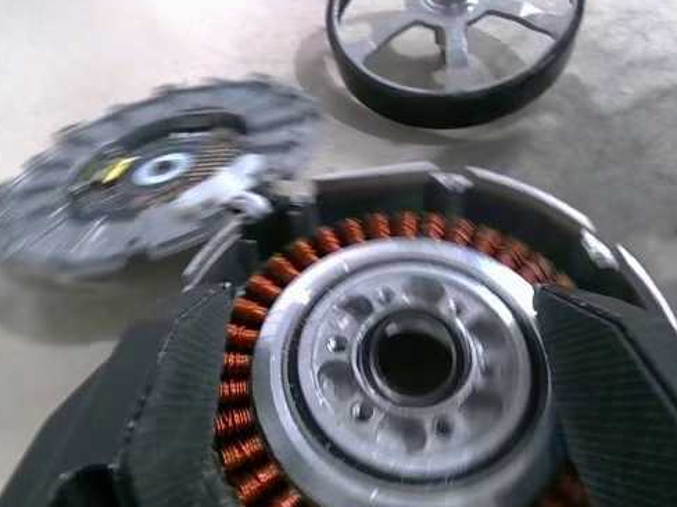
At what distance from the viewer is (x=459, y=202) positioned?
0.129 meters

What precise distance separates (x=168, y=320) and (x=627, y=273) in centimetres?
10.1

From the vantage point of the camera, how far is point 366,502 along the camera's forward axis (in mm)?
91

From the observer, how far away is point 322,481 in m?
0.094

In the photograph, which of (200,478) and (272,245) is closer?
(200,478)

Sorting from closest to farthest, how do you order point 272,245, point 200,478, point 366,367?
point 200,478
point 366,367
point 272,245

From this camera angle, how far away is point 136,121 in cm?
17.6

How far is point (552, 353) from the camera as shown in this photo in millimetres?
97

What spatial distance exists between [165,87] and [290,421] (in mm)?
134

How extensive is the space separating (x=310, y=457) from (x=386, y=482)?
0.55 inches

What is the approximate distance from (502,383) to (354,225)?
0.049 meters

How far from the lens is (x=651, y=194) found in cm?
15.9

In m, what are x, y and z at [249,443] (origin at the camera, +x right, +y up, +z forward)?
(-0.016, -0.036, 0.100)

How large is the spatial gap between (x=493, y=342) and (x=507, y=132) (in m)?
0.097

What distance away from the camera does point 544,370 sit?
3.98 inches

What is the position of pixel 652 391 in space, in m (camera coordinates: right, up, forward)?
(0.039, -0.017, 0.066)

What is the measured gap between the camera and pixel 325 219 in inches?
5.25

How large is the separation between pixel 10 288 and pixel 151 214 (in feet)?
0.159

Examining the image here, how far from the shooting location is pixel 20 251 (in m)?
0.140

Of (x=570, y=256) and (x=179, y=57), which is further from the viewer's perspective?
(x=179, y=57)

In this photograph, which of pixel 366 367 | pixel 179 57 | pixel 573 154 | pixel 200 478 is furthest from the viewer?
pixel 179 57

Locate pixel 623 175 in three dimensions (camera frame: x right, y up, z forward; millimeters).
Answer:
(87, 24, 164)
